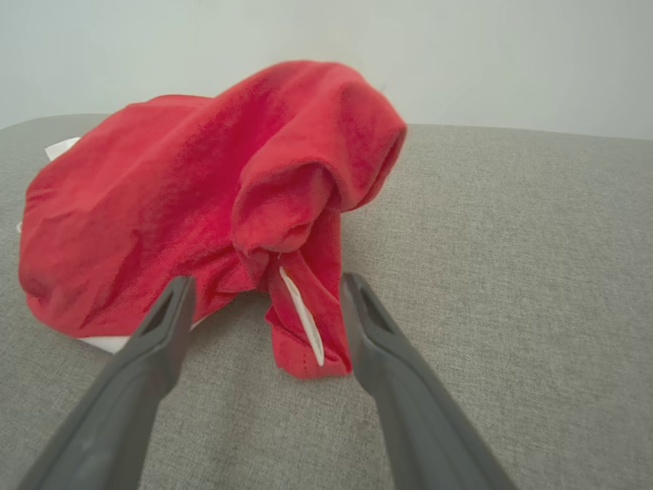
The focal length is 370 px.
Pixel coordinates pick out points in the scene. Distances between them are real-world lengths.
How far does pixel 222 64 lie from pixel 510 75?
0.408 m

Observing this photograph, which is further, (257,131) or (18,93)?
(18,93)

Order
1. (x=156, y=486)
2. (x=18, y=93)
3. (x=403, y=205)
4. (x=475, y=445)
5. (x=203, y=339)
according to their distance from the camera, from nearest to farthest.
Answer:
(x=475, y=445), (x=156, y=486), (x=203, y=339), (x=403, y=205), (x=18, y=93)

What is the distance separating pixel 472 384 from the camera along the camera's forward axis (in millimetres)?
153

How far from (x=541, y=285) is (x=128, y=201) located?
0.655ft

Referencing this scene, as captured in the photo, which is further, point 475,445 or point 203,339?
point 203,339

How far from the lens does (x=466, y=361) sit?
0.528 ft

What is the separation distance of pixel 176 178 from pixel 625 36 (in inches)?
22.06

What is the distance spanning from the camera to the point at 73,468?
49mm

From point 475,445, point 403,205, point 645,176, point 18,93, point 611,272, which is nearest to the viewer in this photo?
point 475,445

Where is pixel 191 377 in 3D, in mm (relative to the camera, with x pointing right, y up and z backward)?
(-61, -60, -153)

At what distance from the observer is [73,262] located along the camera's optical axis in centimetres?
13.9

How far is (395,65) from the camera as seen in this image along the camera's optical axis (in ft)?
1.736

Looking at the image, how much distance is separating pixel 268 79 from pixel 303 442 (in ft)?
0.452

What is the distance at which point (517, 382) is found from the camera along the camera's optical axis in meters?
0.154

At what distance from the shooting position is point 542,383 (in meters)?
0.154

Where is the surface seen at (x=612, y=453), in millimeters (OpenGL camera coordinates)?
(103, -75, -132)

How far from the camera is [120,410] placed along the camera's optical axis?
0.199 feet

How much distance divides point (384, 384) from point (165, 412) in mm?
112

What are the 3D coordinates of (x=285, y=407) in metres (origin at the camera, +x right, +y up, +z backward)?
(-0.017, -0.067, -0.144)

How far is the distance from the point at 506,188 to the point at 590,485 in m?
0.193

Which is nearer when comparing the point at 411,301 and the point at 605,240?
the point at 411,301

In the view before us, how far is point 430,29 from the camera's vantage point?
1.639 feet
